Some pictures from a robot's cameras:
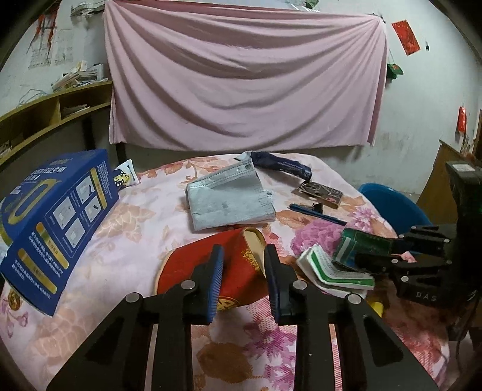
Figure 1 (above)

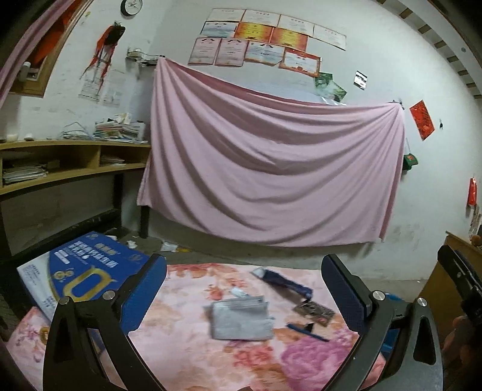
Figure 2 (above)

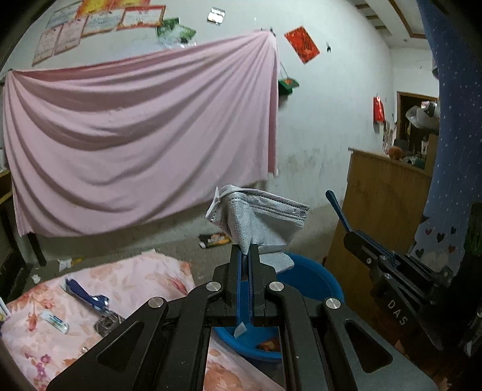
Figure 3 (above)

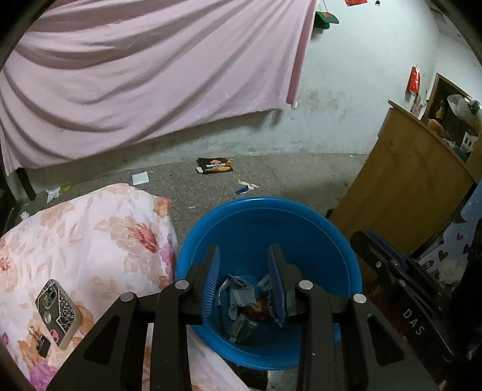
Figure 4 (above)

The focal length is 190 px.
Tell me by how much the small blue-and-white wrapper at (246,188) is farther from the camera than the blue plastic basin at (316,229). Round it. 0.72 m
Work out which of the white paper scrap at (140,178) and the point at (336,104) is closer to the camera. The white paper scrap at (140,178)
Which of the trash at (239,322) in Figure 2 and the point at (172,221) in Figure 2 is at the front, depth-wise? The trash at (239,322) in Figure 2
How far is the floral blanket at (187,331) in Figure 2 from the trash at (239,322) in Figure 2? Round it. 0.08 m
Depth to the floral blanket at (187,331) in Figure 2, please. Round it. 0.20 m
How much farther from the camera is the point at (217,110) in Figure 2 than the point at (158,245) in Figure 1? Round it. 0.87 m
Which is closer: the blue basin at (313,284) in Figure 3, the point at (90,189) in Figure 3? The blue basin at (313,284) in Figure 3
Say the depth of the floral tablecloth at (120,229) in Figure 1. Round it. 0.17 m
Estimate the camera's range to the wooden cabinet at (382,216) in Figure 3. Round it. 0.56 m
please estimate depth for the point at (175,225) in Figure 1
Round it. 0.18 m
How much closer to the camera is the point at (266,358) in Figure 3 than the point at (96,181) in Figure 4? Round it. 0.66 m
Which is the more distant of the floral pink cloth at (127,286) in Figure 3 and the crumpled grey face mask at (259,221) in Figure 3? The floral pink cloth
